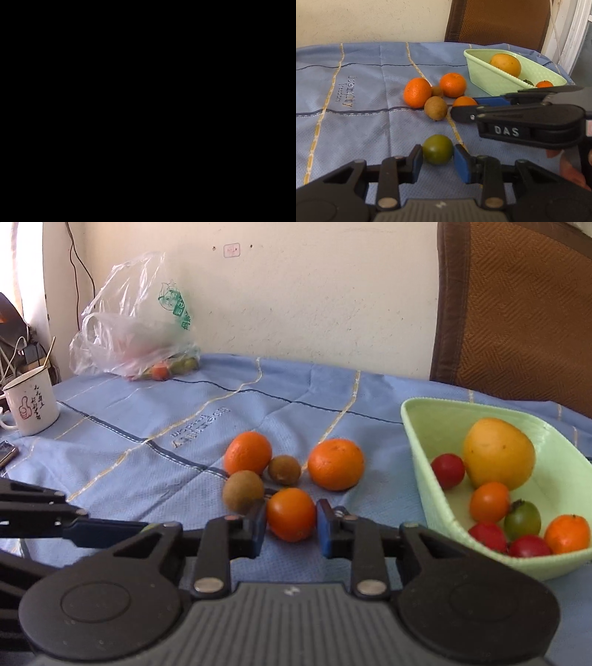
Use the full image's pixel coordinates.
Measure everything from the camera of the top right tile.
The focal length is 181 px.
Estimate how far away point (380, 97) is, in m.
0.24
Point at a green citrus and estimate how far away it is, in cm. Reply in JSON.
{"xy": [438, 149], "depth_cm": 14.5}
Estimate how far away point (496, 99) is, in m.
0.21
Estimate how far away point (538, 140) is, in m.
0.11
